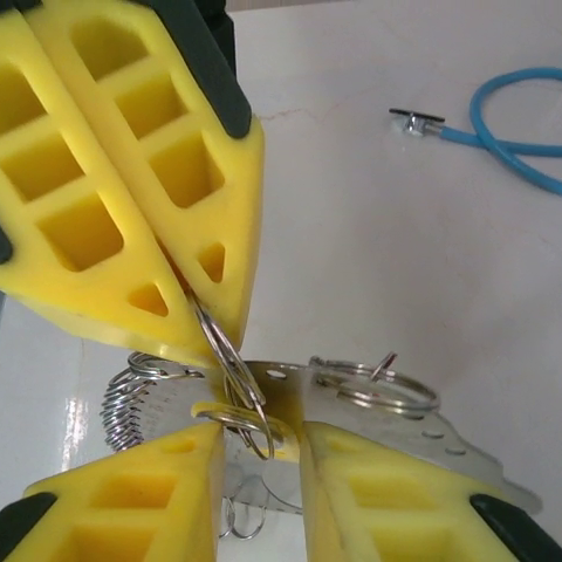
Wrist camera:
With fake shallow focus locked on the nearest part of the scene, which of the blue stethoscope near 554,150 or the small brass-yellow key near 235,411 would look softer?
the blue stethoscope
If the small brass-yellow key near 235,411 is struck on the side facing toward the blue stethoscope near 554,150, which way does it get knocked from the camera's view, left or right?
left
Asked which side of the small brass-yellow key near 235,411 the blue stethoscope near 554,150 is on, which answer would be a lie, left or right?
left
With equal real widths, which would appear narrower in the image: the blue stethoscope near 554,150 or the small brass-yellow key near 235,411?
the blue stethoscope
